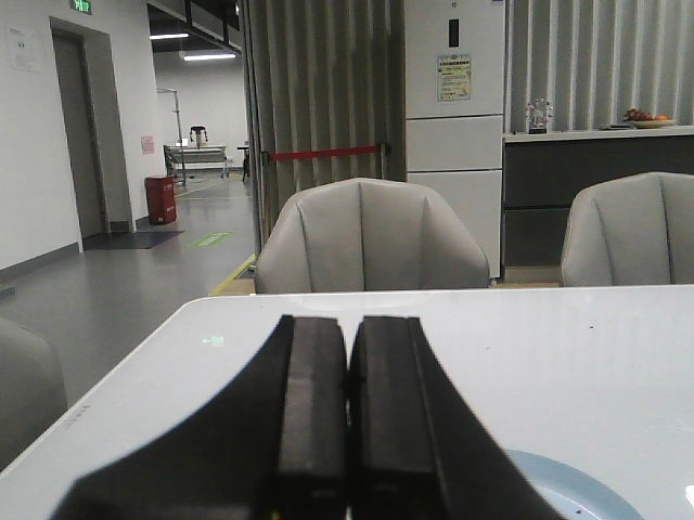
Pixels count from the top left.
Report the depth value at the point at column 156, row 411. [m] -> Approx. 0.56 m
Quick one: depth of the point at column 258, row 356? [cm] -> Approx. 10 cm
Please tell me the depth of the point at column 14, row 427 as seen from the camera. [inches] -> Approx. 25 in
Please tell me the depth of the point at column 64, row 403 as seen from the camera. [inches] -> Approx. 29 in
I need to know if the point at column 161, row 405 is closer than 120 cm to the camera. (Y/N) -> Y
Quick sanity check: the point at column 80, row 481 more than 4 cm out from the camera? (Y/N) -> Y
